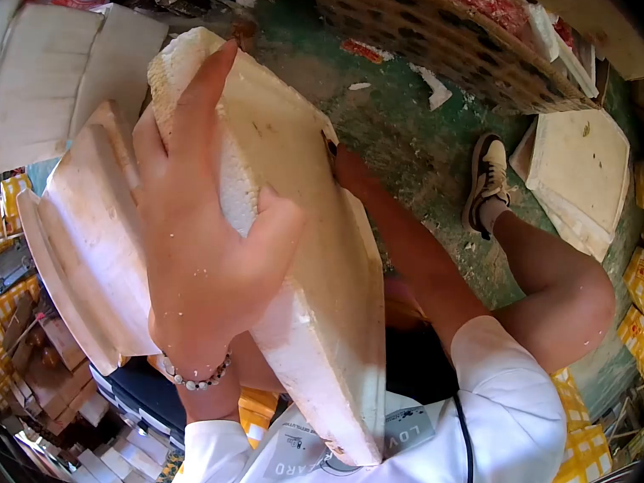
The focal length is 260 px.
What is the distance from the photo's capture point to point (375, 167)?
26.57 inches

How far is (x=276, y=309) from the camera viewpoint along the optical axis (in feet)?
0.495

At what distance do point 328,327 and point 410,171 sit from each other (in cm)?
54.0

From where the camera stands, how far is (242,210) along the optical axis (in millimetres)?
132

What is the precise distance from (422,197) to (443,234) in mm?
133

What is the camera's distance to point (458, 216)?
68.4cm

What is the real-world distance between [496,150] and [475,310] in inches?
18.63

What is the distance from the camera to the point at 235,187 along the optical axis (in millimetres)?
128

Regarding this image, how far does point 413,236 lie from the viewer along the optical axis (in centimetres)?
41.6

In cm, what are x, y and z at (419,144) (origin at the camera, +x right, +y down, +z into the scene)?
(26.8, -26.3, 63.9)

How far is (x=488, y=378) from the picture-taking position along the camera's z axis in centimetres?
21.3

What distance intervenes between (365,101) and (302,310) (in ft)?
2.089

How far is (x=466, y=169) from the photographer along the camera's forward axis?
2.074 feet

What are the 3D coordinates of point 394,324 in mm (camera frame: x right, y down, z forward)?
(179, 201, 595)

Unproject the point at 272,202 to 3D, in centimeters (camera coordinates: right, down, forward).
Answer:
(-2.4, -1.9, 12.3)

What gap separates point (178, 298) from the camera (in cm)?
11.8
